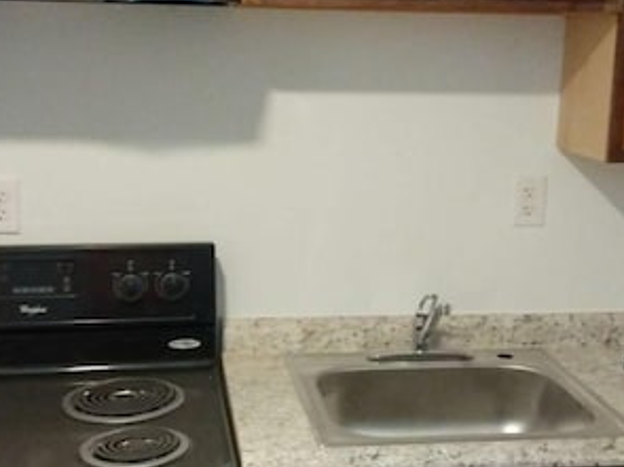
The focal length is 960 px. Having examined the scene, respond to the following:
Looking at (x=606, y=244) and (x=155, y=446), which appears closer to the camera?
(x=155, y=446)

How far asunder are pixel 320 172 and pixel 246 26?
0.35m

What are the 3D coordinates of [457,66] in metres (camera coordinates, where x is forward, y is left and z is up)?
(2.16, -0.33, 0.37)

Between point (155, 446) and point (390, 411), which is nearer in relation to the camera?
point (155, 446)

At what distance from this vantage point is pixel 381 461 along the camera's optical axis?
5.37 ft

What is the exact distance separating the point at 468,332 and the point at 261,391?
57 cm

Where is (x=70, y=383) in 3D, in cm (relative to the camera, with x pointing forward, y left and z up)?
(202, 50, -31)

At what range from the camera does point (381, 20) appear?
212 centimetres

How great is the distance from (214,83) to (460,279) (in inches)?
28.4

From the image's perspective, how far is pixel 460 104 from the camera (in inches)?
85.6

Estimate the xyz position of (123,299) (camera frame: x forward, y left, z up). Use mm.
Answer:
(2049, 397, -139)

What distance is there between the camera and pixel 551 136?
2.21m

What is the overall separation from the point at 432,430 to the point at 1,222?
1.05 m

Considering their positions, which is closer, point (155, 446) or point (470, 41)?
point (155, 446)

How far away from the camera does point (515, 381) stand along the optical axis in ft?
7.05

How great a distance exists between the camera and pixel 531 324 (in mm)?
2270

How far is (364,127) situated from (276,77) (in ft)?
0.74

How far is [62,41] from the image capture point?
2.05m

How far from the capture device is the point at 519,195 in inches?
87.6

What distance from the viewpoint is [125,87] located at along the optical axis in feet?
6.82

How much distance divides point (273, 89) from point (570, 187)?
73 centimetres
